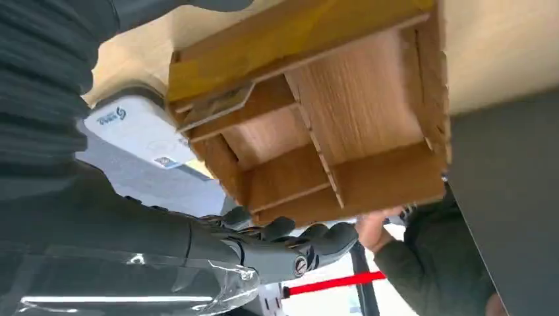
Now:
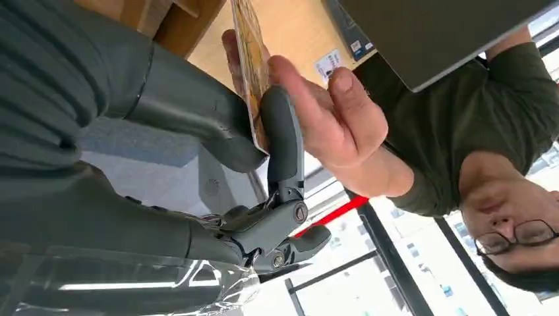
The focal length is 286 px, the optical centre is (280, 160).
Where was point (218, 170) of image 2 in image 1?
hidden
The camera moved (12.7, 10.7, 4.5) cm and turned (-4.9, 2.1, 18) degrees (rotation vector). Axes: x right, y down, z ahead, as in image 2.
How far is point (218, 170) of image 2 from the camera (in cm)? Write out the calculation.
In image 1: hidden, so can't triangulate
Estimated depth ≈ 138.2 cm
